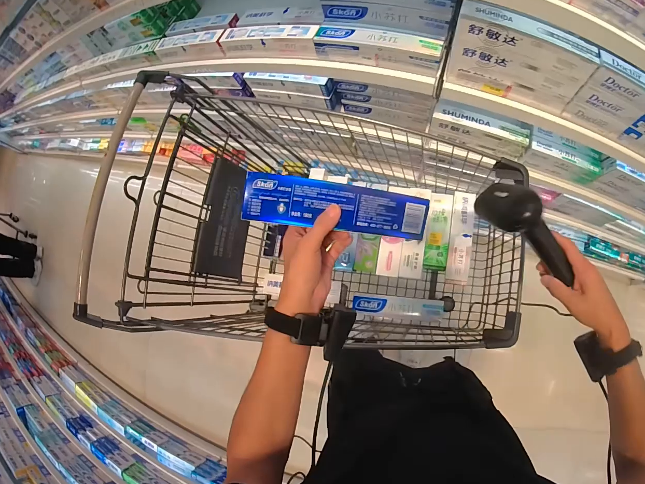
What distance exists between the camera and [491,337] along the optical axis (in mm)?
482

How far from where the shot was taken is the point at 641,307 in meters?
1.044

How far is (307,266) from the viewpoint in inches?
14.18

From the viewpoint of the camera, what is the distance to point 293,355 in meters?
0.348

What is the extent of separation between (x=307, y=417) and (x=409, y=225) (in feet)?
2.120

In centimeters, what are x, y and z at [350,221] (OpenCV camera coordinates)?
(3.3, -2.4, 38.0)

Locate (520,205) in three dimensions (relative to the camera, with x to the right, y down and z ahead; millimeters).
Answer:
(220, -44, 309)

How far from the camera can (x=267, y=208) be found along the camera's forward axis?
364 mm

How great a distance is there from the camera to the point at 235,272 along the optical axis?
2.464 feet

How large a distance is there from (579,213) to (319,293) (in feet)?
2.946

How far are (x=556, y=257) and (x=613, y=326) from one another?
0.375 ft

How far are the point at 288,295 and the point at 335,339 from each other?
8.5 cm

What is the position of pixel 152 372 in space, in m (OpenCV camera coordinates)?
(-0.938, 0.644, 1.417)

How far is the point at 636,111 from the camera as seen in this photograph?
0.304 metres

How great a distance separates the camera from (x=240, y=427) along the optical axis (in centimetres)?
30.7

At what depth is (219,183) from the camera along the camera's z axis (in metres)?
0.702

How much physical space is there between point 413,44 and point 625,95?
1.221 ft
